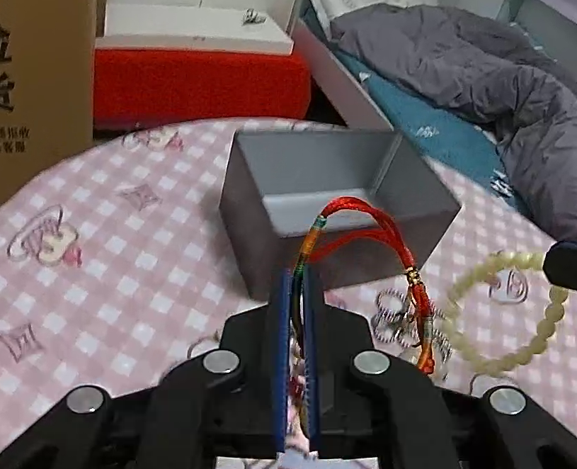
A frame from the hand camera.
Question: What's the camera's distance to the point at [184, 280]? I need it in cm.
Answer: Approximately 27.7 cm.

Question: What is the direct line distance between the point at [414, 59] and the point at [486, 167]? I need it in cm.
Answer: The distance is about 44.0 cm.

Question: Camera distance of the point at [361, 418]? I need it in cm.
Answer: It's about 7.4 cm away.

